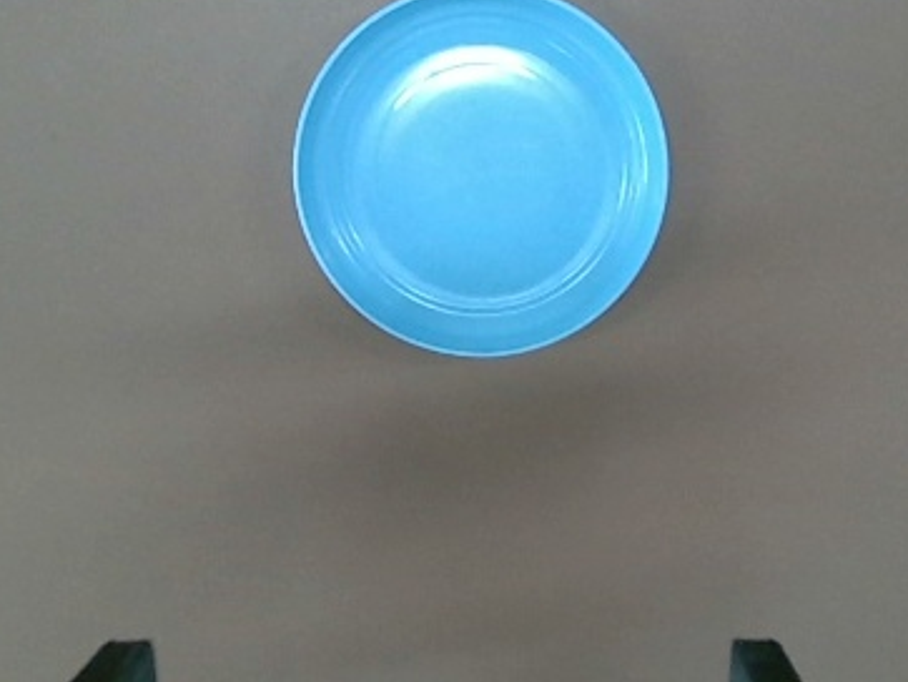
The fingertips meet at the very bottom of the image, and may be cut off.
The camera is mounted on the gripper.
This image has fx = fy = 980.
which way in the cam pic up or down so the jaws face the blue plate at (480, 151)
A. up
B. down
A.
